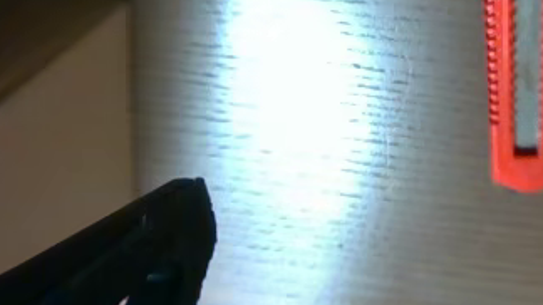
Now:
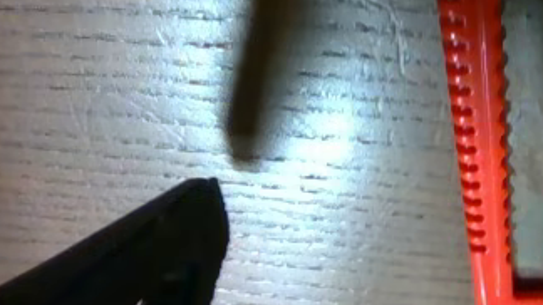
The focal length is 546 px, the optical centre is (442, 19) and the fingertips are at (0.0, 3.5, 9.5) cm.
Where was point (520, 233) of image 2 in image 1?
[519, 117]
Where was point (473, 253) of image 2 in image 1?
[491, 125]
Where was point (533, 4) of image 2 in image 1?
out of view
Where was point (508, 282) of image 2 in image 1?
[511, 147]
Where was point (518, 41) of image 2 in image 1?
[522, 1]
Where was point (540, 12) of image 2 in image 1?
out of view
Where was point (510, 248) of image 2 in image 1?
[513, 125]
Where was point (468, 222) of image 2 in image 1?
[490, 104]
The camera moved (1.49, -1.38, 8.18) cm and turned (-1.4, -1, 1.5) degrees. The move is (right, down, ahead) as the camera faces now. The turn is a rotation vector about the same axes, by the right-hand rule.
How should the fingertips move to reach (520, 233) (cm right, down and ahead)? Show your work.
Same point in image 1: (519, 117)
Lens distortion: small
With the camera's turn undone = (519, 117) rotated by (1.4, 1, -1.5) degrees = (531, 101)
Parallax in y = 101 - 233 = -132 px
Pixels from centre = 101 - 19 = 82 px
Depth = (focal length * move down - pixels from centre * move ahead) / parallax = (546 * (-1.38) - 82 * 8.18) / (-132) = (-753.48 - 670.76) / (-132) = -1424.24 / (-132) = 10.8 cm
Right of the camera = (x - centre x) * depth / focal length = (520 - 442) * 10.8 / 546 = 1.5 cm
Down from the camera = (y - centre y) * depth / focal length = (233 - 19) * 10.8 / 546 = 4.2 cm
Offset = (right, down, depth) - fingertips = (1.5, 4.2, 10.8) - (0.0, 3.5, 9.5) = (1.5, 0.7, 1.3) cm
Between the fingers? maybe
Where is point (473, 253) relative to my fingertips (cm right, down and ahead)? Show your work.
Same point in image 1: (491, 125)
Lens distortion: small
With the camera's turn undone = (491, 125) rotated by (1.4, 1, -1.5) degrees = (503, 110)
Parallax in y = 110 - 253 = -143 px
Pixels from centre = 110 - 19 = 91 px
Depth = (focal length * move down - pixels from centre * move ahead) / parallax = (546 * (-1.38) - 91 * 8.18) / (-143) = (-753.48 - 744.38) / (-143) = -1497.86 / (-143) = 10.5 cm
Right of the camera = (x - centre x) * depth / focal length = (473 - 442) * 10.5 / 546 = 0.6 cm
Down from the camera = (y - centre y) * depth / focal length = (253 - 19) * 10.5 / 546 = 4.5 cm
Offset = (right, down, depth) - fingertips = (0.6, 4.5, 10.5) - (0.0, 3.5, 9.5) = (0.6, 1.0, 1.0) cm
Between the fingers? maybe
